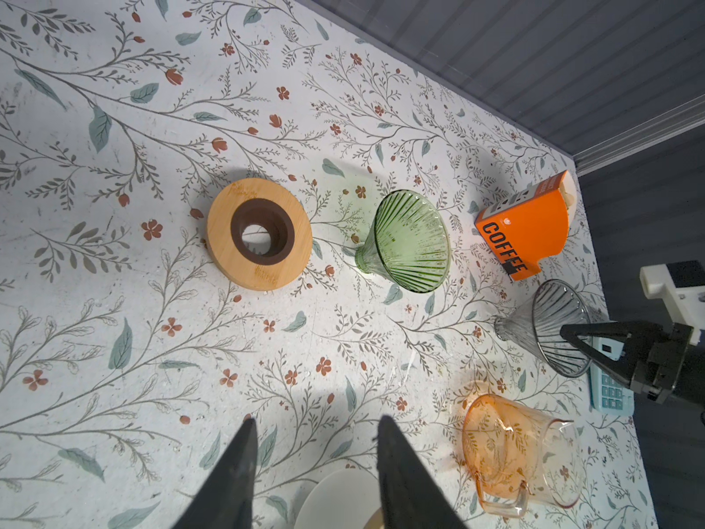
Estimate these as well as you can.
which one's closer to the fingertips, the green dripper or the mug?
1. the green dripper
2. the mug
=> 1
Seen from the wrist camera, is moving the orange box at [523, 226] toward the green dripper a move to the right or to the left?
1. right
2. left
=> 2
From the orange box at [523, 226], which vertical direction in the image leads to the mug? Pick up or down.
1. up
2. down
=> 2
